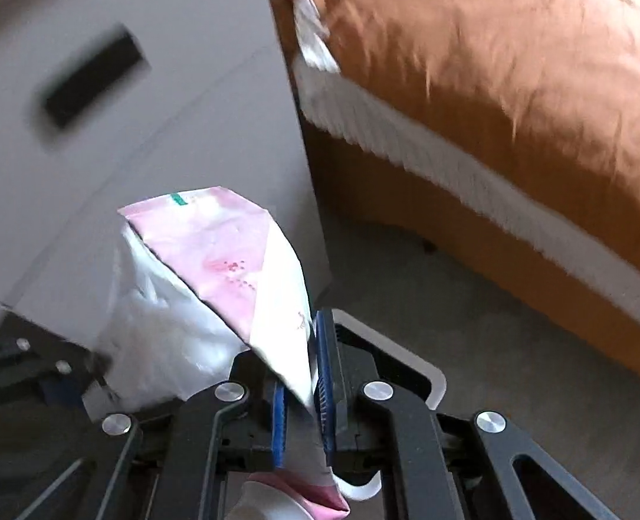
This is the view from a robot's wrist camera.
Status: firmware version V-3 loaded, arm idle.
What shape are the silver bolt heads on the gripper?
round and flat
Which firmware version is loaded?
V-3
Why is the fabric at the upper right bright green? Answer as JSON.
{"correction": "The fabric at the upper right is not green; it is orange-brown."}
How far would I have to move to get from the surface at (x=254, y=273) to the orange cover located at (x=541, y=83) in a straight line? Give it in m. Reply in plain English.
About 0.445 metres.
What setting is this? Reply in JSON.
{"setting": "indoors, beside what looks like a bed or sofa, over a grey floor"}
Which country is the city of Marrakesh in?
Marrakesh is in Morocco.
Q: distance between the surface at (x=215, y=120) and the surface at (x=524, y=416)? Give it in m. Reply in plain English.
approx 0.786 metres
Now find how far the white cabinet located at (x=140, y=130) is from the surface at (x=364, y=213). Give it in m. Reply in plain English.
I'd say 0.536 metres.
